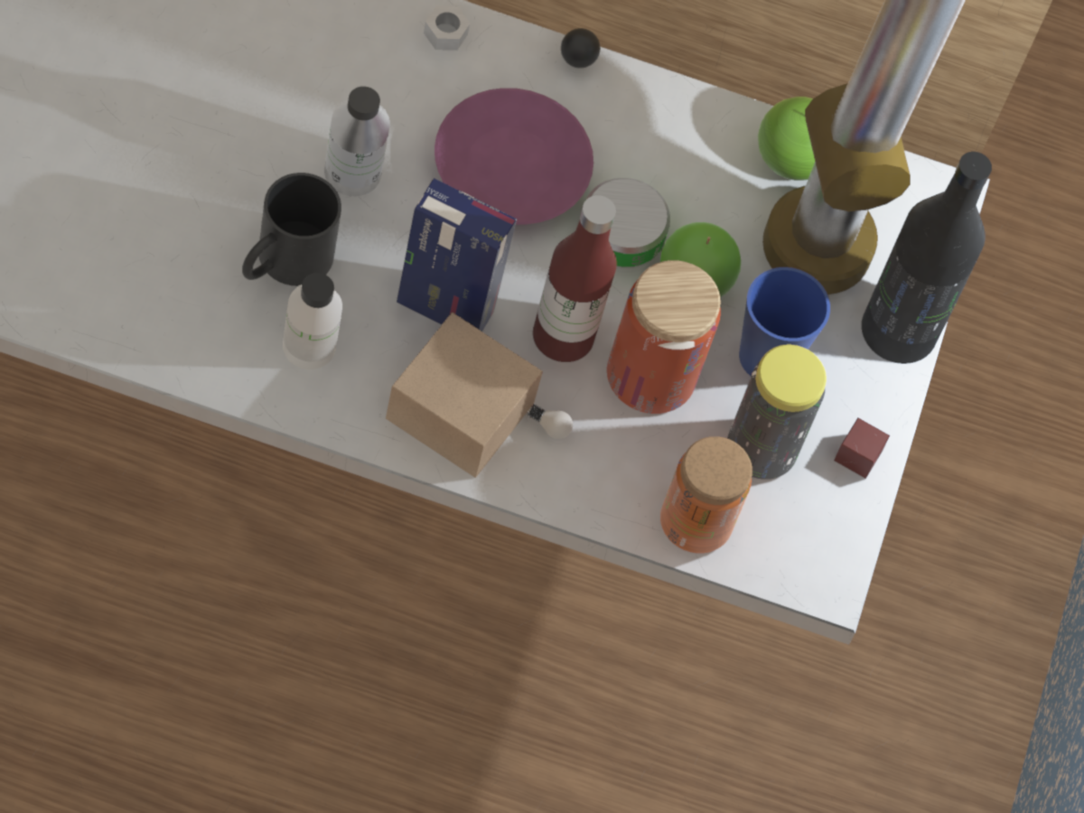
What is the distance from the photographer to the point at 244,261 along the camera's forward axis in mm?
3144

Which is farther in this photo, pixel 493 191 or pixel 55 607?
pixel 55 607

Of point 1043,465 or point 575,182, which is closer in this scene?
point 575,182

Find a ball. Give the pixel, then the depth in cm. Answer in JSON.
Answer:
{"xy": [580, 48], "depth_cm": 333.5}

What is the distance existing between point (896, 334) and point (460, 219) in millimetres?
449

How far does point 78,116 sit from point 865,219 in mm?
770

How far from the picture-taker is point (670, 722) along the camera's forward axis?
12.281 feet

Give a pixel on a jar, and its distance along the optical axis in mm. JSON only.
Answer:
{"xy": [779, 409], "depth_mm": 3060}

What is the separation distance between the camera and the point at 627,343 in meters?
3.114

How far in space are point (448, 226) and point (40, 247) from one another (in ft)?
1.348

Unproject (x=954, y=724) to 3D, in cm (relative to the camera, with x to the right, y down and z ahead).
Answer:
(46.2, 35.7, 378.8)

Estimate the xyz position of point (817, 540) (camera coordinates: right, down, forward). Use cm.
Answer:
(25.7, 12.5, 315.5)

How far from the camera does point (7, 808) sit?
141.48 inches

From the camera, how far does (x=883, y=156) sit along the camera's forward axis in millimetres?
3093

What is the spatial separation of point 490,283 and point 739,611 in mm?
836

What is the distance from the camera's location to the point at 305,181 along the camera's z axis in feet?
10.409

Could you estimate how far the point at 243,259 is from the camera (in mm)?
3214

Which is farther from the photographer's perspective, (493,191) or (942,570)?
(942,570)

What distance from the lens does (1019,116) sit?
4.189m
